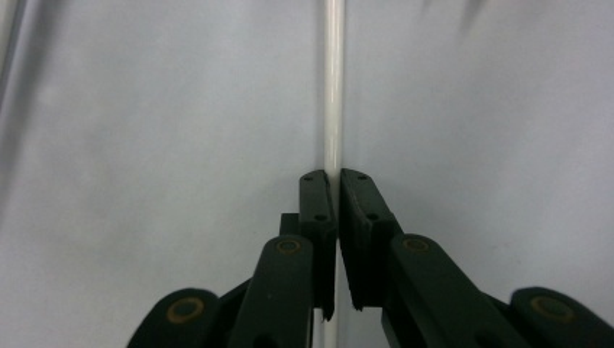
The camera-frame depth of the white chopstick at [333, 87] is 0.102 meters.
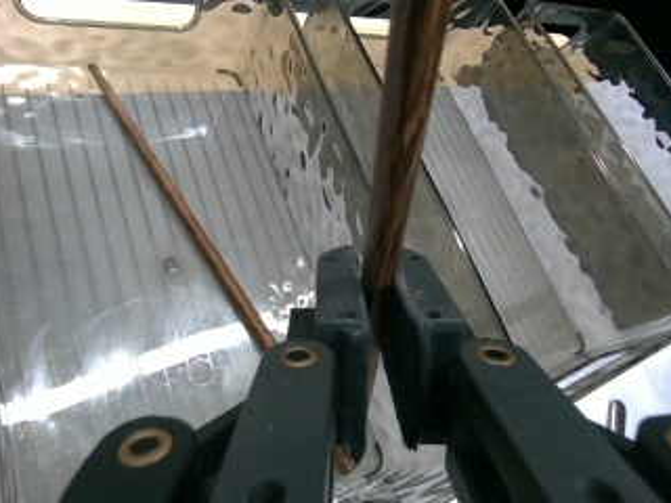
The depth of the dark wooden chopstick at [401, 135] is 0.069 meters.
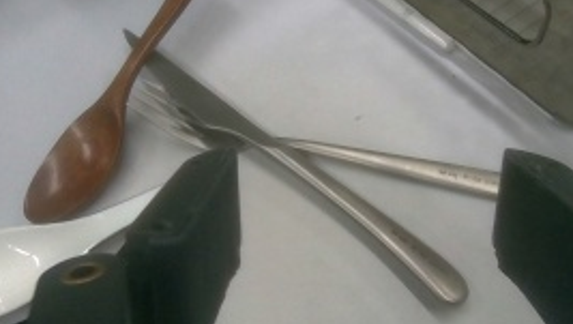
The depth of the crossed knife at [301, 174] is 0.217 meters.
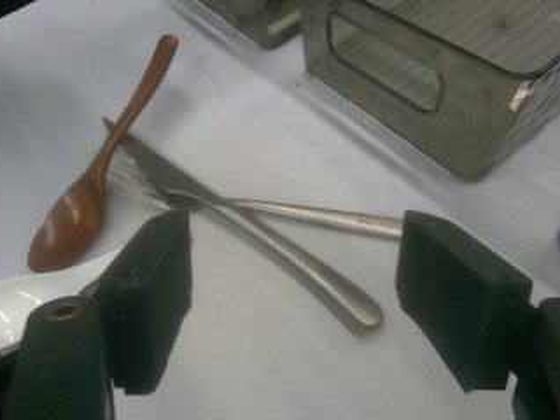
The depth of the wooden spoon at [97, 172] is 0.238 meters.
